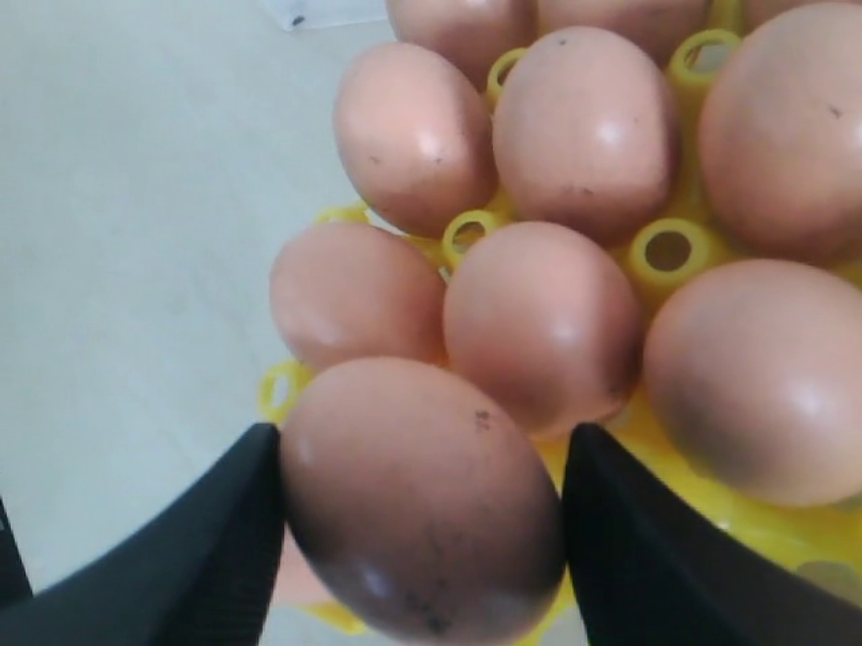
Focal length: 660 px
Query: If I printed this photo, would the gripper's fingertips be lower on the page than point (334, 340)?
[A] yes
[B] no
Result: A
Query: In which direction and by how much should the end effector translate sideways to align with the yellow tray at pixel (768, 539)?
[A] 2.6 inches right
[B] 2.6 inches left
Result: A
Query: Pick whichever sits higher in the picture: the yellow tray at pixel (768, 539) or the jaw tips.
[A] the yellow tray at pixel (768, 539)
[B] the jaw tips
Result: B
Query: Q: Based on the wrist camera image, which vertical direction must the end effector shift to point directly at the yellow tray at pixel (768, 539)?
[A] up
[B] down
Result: B
